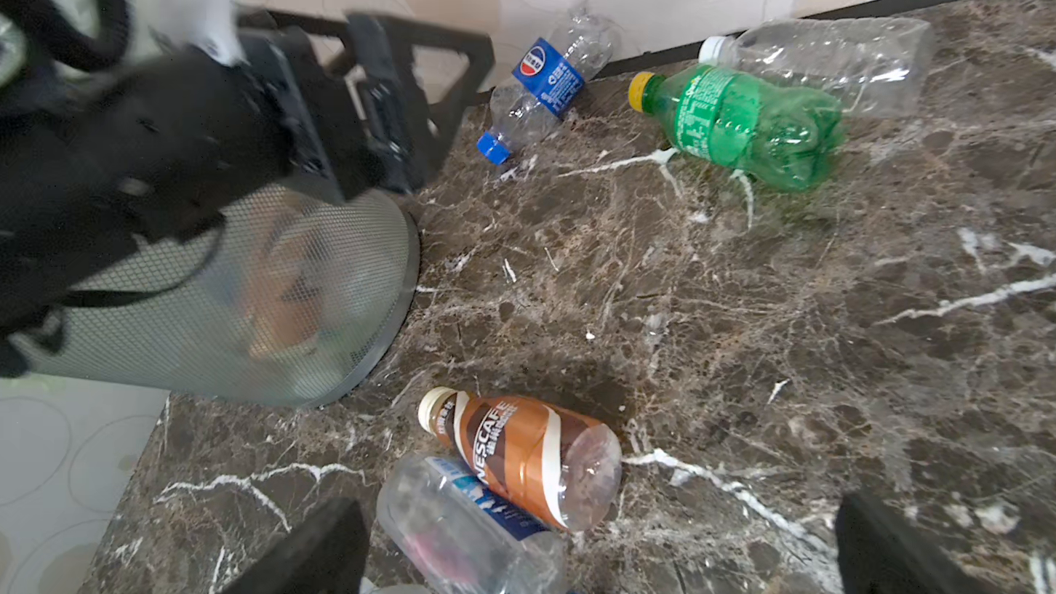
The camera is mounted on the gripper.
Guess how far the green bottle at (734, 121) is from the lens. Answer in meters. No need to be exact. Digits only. 0.32
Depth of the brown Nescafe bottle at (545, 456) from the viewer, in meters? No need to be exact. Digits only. 0.27
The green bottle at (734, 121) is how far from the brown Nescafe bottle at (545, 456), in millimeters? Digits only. 226
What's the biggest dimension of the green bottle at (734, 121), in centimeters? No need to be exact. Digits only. 16
